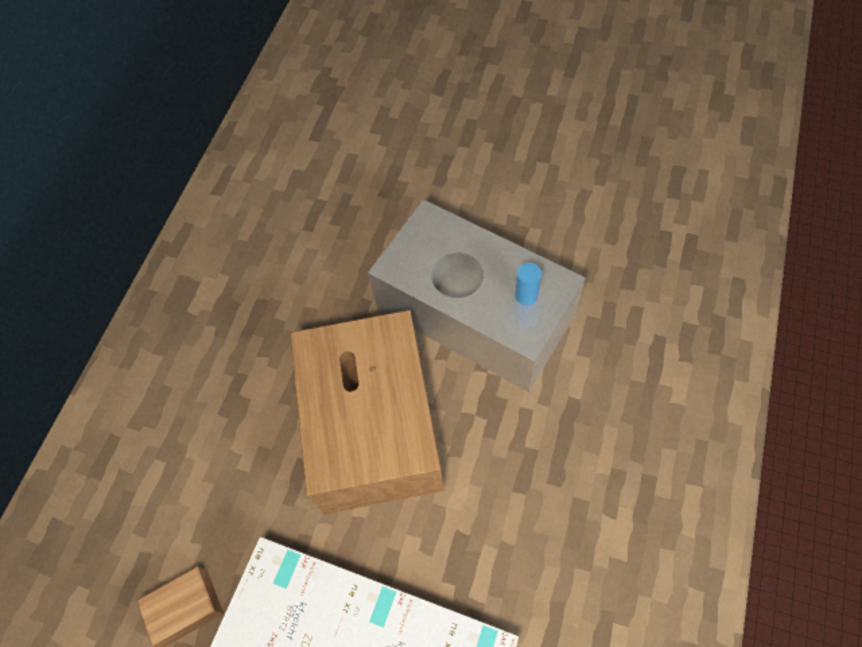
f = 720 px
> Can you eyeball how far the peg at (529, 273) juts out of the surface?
Roughly 1.2 inches.
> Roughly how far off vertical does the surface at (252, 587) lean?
Roughly 90°.
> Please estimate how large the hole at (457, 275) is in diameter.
Roughly 1.5 inches.
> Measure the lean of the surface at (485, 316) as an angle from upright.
Roughly 90°.
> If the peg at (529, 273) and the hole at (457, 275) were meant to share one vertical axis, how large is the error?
Roughly 2.0 inches.
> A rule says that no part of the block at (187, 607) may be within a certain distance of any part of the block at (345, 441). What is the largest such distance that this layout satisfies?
Roughly 3.4 inches.
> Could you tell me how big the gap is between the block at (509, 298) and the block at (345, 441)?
Roughly 0.4 inches.
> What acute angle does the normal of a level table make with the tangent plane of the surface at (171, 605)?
Roughly 90°.
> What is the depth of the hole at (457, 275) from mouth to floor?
Roughly 1.5 inches.
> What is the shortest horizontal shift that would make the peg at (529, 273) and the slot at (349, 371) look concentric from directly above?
Roughly 5.3 inches.
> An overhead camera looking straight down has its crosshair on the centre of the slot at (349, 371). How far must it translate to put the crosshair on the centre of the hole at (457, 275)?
Roughly 4.1 inches.
